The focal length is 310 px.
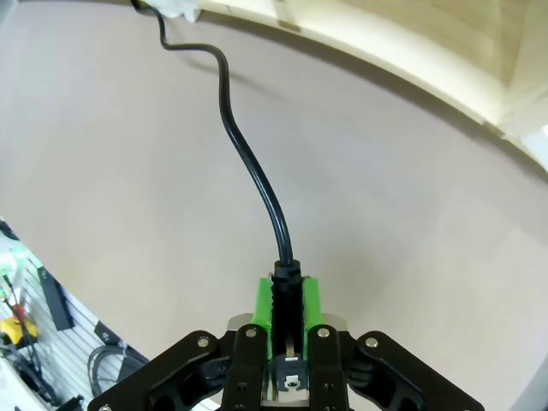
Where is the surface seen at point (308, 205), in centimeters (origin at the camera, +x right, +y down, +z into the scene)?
(3.2, -0.7, 29.5)

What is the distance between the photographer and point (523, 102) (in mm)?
159

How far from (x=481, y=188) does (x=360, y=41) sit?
18.1 cm

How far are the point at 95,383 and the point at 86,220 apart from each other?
407 mm

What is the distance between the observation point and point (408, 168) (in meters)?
0.274

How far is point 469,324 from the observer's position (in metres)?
0.263

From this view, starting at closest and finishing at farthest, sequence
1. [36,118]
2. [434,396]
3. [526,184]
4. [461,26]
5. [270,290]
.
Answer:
[434,396] → [270,290] → [461,26] → [526,184] → [36,118]

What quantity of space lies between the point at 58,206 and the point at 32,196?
2.89 inches

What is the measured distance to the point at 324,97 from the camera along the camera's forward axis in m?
0.288

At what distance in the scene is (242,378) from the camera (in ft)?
0.261

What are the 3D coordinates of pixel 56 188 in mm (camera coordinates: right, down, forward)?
(-308, -34, 363)

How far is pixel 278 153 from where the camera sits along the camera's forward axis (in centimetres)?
29.9

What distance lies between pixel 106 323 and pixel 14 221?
254 millimetres

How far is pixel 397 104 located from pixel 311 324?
0.246m

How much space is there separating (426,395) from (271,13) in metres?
0.274

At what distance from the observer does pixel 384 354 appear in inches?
3.45

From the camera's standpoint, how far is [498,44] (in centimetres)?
18.7

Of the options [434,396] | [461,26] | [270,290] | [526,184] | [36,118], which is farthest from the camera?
[36,118]

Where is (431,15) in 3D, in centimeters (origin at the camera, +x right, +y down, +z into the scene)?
(13.0, -16.4, 19.9)

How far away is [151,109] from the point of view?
328 mm

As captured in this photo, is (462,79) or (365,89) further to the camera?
(365,89)

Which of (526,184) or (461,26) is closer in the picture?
(461,26)

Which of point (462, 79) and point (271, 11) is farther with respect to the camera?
point (271, 11)
